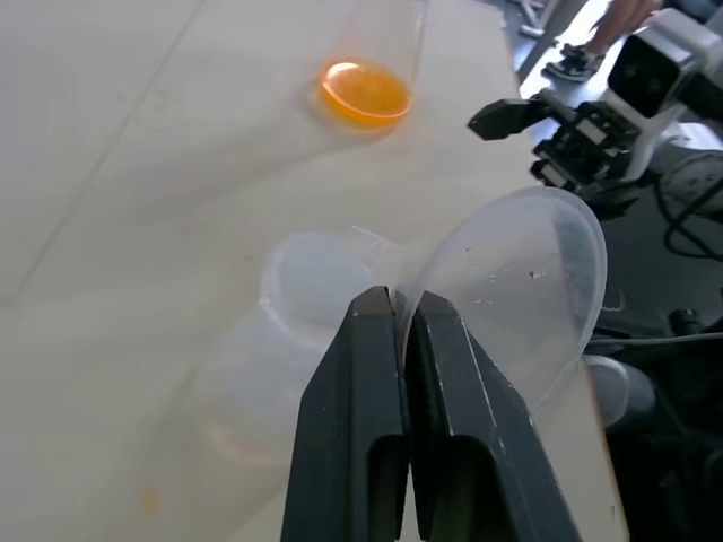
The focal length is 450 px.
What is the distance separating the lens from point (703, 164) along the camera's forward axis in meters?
0.374

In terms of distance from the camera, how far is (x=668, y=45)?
252mm

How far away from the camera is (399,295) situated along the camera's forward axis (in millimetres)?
87

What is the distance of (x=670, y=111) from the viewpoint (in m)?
0.274

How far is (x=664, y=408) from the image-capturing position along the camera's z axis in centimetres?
44.6

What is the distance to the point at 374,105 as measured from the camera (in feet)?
1.398

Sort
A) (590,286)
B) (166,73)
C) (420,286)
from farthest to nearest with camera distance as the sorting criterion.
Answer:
(166,73) > (590,286) > (420,286)

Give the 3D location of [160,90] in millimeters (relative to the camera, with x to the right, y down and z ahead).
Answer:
(-164, -149, 359)

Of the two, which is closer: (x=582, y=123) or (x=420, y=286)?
(x=420, y=286)

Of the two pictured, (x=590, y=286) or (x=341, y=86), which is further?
(x=341, y=86)

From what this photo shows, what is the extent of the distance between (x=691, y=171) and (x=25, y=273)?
49.7 centimetres

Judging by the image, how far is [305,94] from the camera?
409 millimetres

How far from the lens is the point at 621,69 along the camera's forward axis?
273 millimetres

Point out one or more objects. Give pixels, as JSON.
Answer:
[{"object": "clear funnel", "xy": [514, 277]}]

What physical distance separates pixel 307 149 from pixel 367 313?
0.315 meters

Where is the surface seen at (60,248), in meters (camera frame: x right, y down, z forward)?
(-0.178, -0.014, 0.260)

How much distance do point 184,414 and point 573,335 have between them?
0.626 ft
